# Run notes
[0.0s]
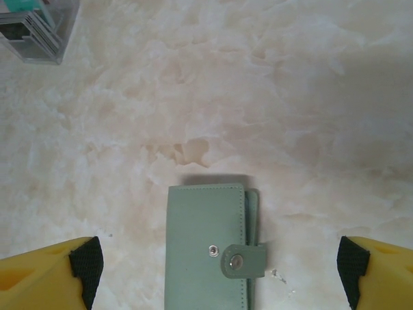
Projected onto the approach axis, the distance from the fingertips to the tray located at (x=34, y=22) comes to 13.0 inches.
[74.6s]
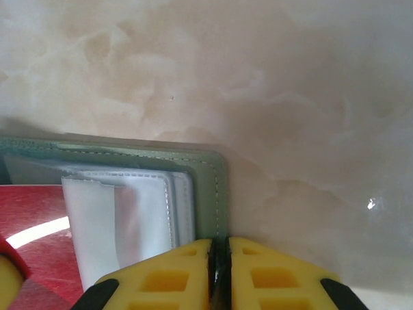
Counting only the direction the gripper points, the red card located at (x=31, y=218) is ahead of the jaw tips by 0.5 inches.
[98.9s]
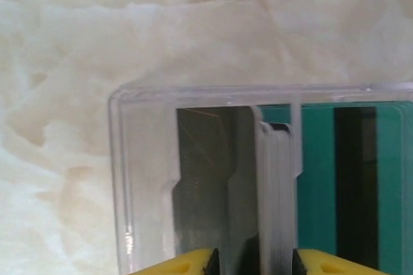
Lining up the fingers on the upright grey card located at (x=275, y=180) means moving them 0.2 inches to the right and 0.9 inches up.
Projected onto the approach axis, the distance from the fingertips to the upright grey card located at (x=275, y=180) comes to 0.2 inches.
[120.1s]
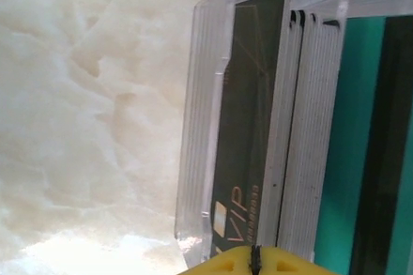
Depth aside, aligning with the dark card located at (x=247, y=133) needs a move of 0.1 inches to the left and 0.9 inches up.
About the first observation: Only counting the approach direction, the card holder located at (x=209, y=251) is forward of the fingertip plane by 3.4 inches.
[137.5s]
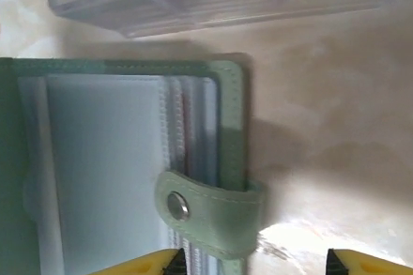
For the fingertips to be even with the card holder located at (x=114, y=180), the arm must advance 1.7 inches.
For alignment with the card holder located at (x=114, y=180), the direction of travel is left.
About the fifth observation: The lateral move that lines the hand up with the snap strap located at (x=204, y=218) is 0.6 inches to the left.
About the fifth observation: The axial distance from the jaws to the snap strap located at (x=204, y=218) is 0.8 inches.
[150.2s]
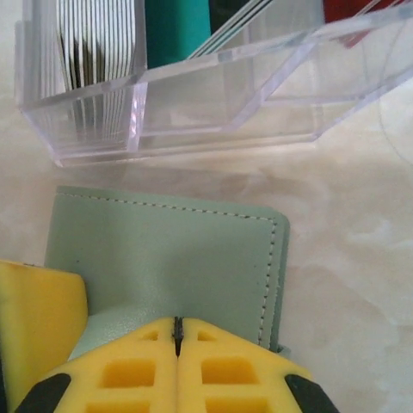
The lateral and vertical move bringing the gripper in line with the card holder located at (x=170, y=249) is 0.1 inches to the left and 0.8 inches up.
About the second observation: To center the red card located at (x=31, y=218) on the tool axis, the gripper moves 2.9 inches to the left and 0.1 inches up.
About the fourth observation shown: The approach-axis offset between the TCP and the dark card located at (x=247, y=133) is 1.3 inches.
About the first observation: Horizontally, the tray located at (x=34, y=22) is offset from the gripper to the left.
